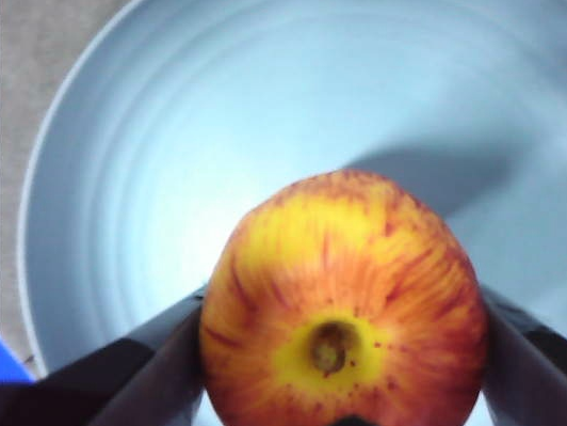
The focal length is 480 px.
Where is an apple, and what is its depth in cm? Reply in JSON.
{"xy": [343, 309], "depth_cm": 9.1}
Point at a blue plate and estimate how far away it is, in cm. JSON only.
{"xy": [438, 68], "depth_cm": 15.0}
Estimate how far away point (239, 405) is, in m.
0.096
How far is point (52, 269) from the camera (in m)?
0.151
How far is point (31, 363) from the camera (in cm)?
17.8
